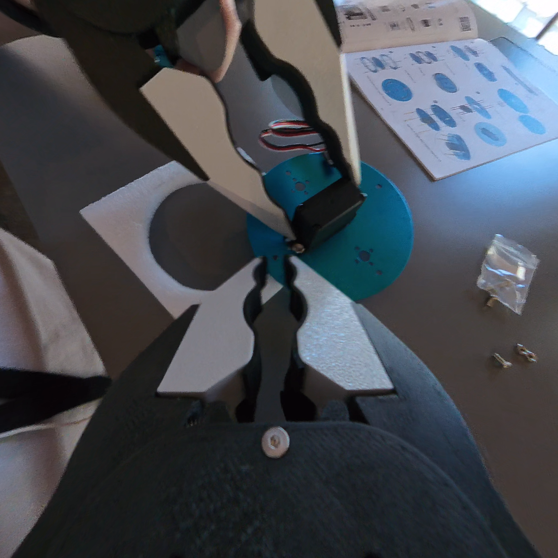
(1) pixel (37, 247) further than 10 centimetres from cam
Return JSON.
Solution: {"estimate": true}
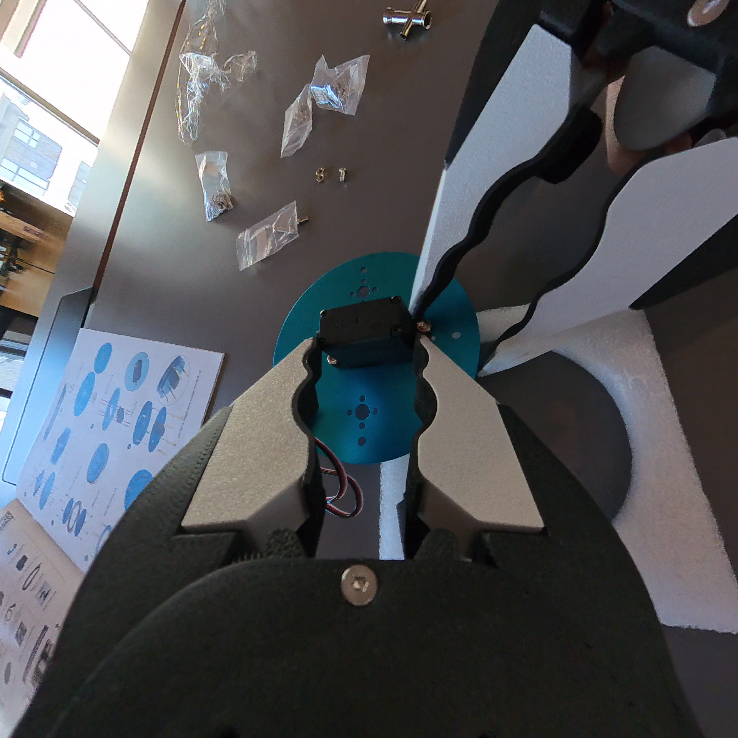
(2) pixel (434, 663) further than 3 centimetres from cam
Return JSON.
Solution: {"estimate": true}
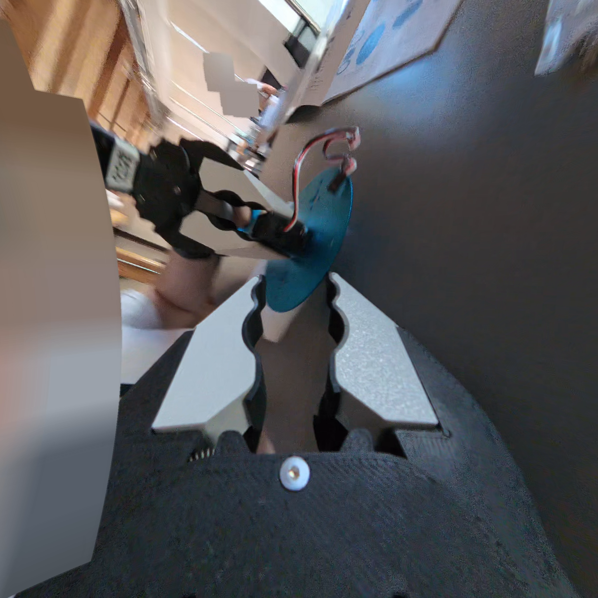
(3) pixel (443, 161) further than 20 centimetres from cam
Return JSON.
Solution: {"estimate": false}
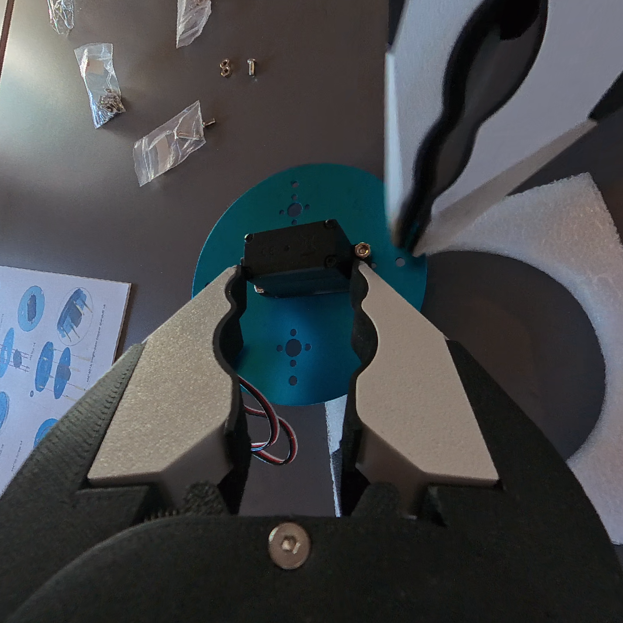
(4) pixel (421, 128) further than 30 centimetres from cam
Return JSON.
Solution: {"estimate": false}
